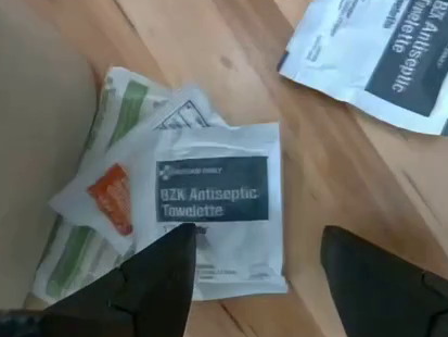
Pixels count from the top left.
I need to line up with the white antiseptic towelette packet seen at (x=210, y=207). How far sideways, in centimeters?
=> 1.8 centimeters left
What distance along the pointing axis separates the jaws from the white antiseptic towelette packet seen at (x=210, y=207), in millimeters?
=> 7 millimeters
